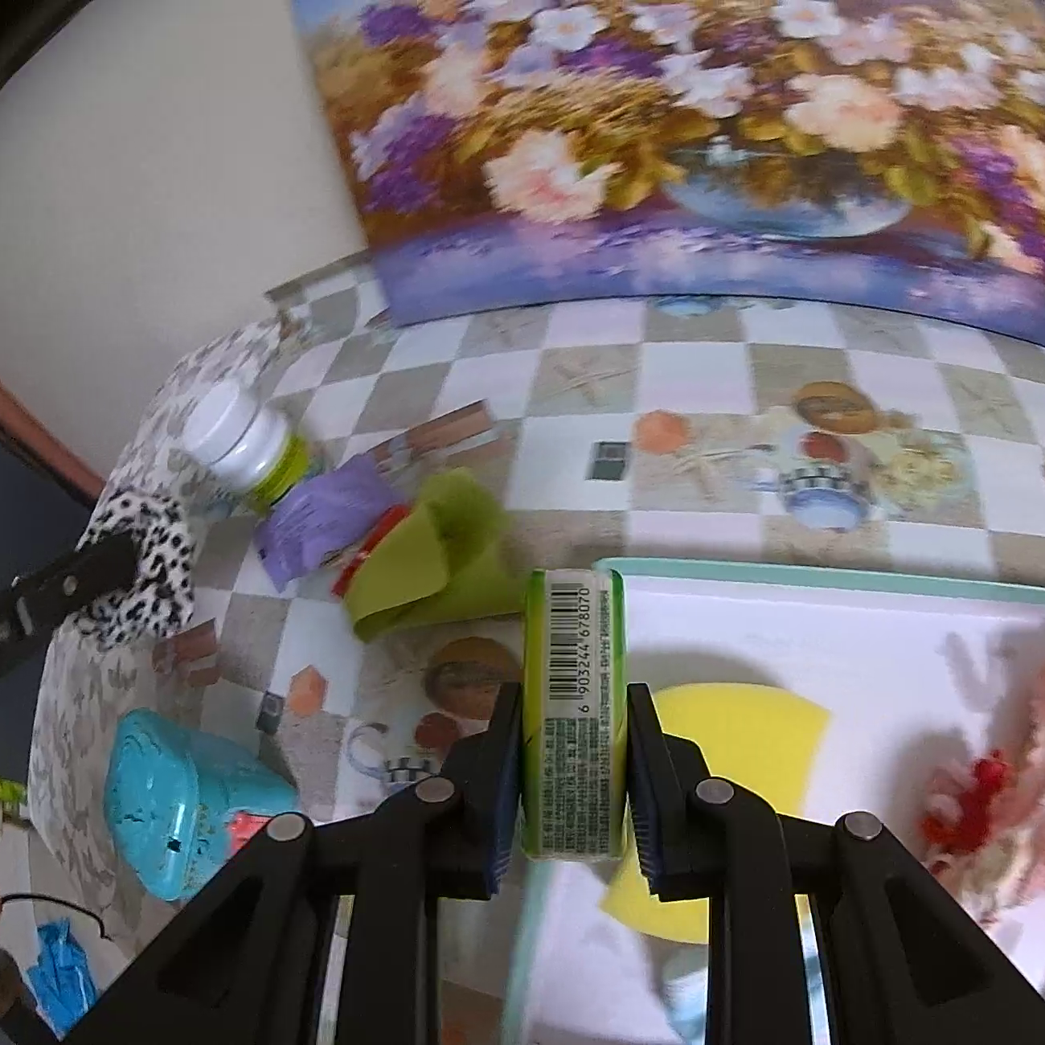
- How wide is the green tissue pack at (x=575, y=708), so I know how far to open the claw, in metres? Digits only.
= 0.021
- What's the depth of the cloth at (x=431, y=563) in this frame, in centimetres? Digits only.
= 20.4
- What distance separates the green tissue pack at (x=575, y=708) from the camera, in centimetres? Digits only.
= 9.8
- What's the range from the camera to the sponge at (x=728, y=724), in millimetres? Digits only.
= 161
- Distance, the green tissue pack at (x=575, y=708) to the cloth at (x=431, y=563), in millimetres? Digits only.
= 125
